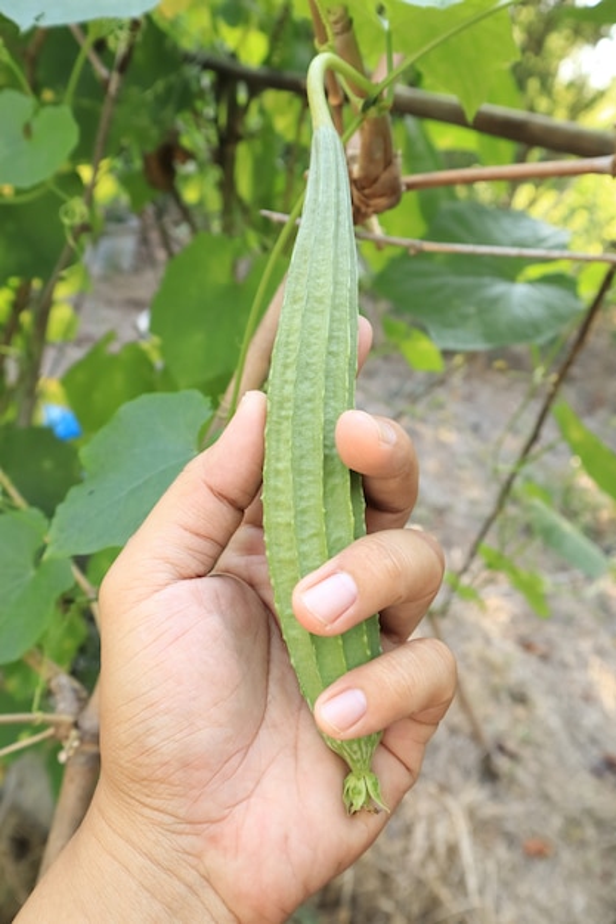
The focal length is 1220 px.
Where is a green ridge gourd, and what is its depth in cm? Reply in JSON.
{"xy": [310, 442], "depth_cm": 31.0}
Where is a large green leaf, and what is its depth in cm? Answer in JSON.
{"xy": [482, 282], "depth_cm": 49.3}
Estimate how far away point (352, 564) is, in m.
0.314
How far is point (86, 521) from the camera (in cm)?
36.0
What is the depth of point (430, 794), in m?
0.722
